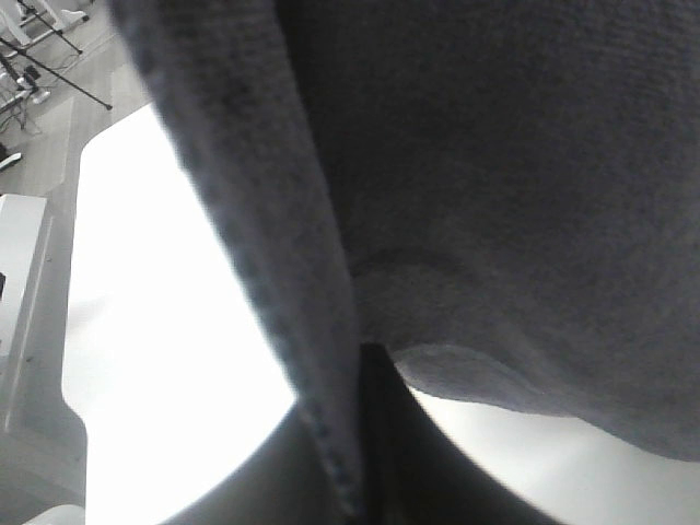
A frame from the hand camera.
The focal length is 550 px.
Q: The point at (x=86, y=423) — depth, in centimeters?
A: 34.1 cm
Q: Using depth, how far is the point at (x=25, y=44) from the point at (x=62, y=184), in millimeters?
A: 1822 mm
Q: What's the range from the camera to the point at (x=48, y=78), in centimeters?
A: 303.8 cm
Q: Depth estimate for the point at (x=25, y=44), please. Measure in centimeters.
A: 347.6 cm
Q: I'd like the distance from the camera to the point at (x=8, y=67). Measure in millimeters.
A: 3174 mm
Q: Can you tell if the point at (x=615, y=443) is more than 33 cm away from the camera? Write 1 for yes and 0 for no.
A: 0
